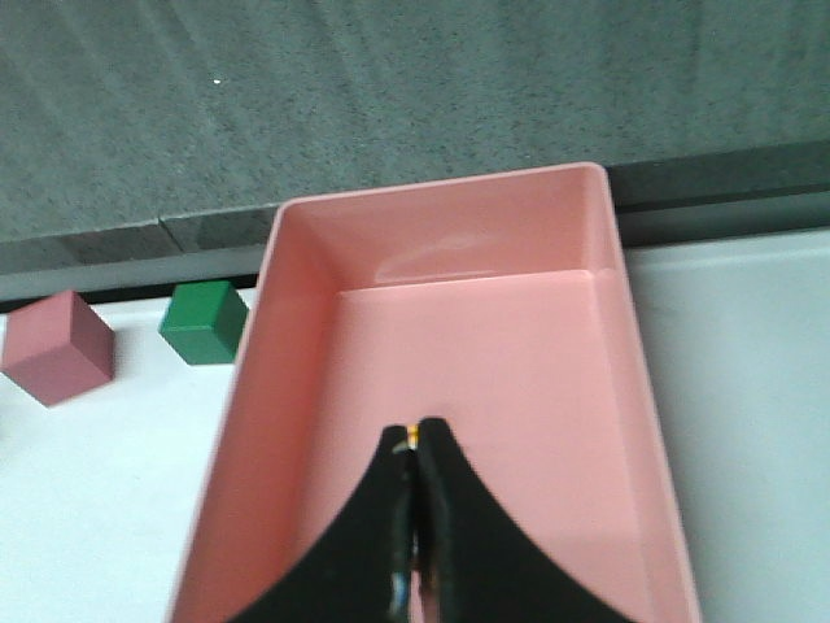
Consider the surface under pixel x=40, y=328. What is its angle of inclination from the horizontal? about 1°
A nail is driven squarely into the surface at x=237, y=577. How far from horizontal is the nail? about 6°
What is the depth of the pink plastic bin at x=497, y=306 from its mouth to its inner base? about 4 in
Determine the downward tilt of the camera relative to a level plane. about 49°
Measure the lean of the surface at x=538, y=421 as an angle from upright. about 89°
